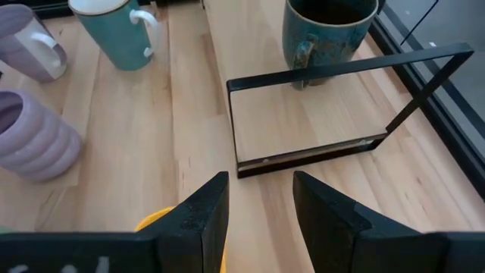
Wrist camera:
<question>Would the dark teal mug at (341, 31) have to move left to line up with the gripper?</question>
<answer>yes</answer>
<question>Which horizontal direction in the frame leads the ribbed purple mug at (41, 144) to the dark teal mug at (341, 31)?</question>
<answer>right</answer>
